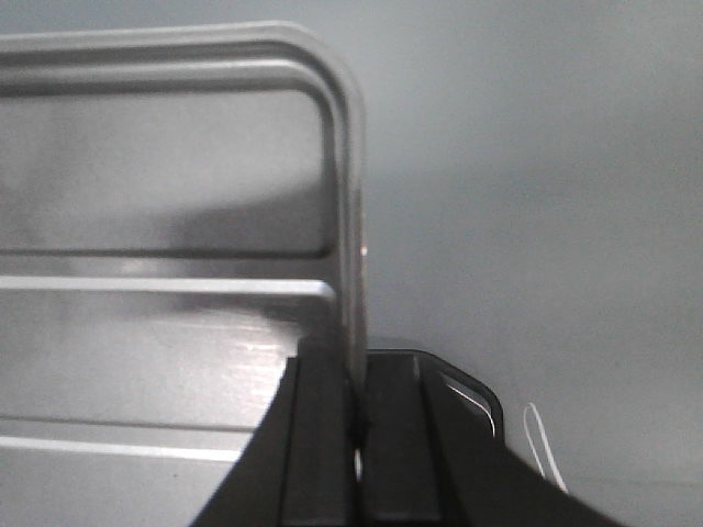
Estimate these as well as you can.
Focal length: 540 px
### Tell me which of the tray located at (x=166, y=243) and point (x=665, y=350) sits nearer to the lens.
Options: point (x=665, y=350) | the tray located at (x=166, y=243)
the tray located at (x=166, y=243)

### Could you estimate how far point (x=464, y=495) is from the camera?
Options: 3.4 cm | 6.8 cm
6.8 cm

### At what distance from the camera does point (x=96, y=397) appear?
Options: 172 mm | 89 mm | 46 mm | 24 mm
172 mm

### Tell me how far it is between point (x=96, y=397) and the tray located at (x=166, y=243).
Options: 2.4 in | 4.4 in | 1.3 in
2.4 in

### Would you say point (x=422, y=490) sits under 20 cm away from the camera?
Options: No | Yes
Yes

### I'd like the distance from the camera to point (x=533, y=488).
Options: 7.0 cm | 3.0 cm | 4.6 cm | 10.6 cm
7.0 cm

